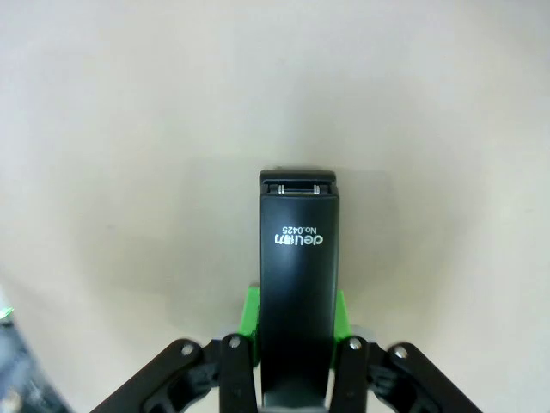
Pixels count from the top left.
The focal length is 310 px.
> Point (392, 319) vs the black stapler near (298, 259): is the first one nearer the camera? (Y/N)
N.
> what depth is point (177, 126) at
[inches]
5.6 in, roughly.
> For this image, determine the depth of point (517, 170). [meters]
Looks like 0.111 m.
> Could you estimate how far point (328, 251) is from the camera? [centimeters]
I'd estimate 10.2 cm.
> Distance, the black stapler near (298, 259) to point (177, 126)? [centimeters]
Roughly 8.8 cm in a straight line.
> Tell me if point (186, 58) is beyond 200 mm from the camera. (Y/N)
N.
